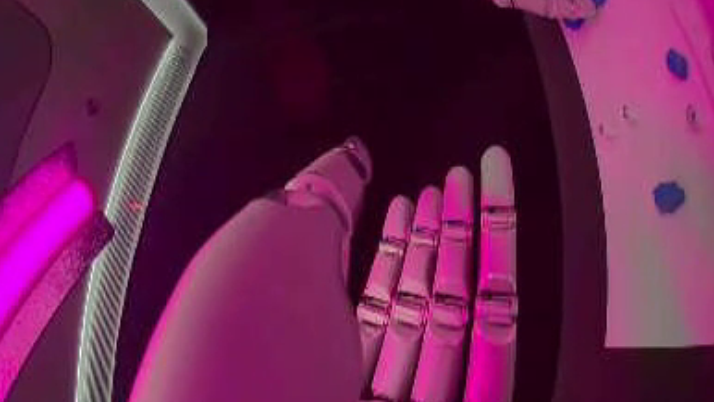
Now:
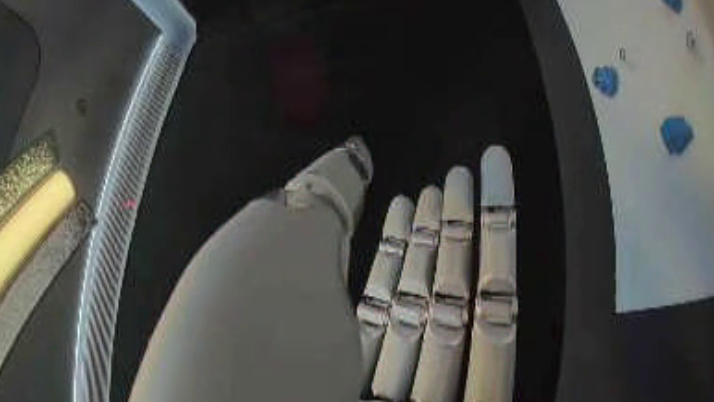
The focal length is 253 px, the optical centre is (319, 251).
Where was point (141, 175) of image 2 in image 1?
[149, 177]
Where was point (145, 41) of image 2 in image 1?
[155, 44]
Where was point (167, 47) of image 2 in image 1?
[177, 50]
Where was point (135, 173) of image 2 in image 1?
[143, 175]
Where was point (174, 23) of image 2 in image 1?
[185, 26]
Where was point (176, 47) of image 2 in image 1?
[187, 51]
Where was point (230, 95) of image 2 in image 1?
[239, 102]
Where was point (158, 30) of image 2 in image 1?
[169, 33]
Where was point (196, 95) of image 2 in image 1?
[205, 100]
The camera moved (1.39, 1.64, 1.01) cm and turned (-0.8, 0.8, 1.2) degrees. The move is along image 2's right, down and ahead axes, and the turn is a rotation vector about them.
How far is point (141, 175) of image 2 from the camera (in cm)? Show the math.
Match in image 1: (149, 177)
Lens distortion: too large to triangulate
Depth ≈ 129.0 cm
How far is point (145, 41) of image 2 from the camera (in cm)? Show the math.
Match in image 1: (155, 44)
Lens distortion: too large to triangulate
Depth ≈ 126.0 cm
